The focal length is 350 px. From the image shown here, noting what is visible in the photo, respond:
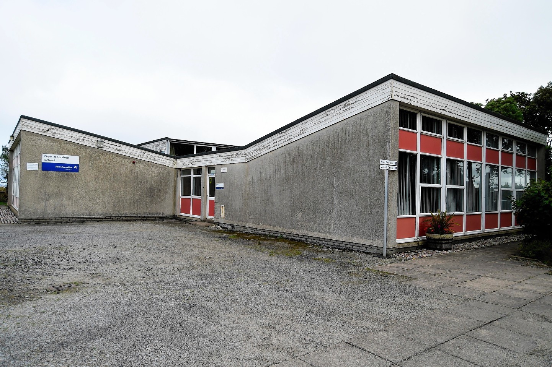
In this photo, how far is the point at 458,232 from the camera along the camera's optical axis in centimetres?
1041

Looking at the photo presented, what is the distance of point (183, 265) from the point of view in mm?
7098

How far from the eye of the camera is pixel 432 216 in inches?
360

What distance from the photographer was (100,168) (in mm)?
16266

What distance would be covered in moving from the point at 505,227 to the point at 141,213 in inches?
630

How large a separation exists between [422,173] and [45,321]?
28.3 ft

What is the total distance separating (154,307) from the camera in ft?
14.5

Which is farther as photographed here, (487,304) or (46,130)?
(46,130)

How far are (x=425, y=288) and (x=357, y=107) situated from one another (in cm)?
503

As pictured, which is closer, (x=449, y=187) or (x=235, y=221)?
(x=449, y=187)

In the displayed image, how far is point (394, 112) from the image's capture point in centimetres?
830

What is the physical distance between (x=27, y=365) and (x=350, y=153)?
7.81 meters

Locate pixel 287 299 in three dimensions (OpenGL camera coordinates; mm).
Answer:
(166, -1651, -4938)

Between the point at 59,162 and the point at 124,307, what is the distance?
1337cm

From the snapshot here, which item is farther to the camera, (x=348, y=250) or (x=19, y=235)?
(x=19, y=235)

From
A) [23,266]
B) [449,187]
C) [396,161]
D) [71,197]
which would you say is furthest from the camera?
[71,197]

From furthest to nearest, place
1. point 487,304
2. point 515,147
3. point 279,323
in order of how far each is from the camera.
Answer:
point 515,147 → point 487,304 → point 279,323

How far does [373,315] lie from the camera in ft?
14.1

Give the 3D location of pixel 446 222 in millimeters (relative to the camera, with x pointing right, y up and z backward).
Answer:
(4502, -1038, -9164)

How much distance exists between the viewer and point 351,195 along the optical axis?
29.7 ft

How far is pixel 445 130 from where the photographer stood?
983cm

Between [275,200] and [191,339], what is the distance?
28.0ft

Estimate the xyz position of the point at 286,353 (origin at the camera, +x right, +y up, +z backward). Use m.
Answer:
(0.10, -1.59, -3.24)
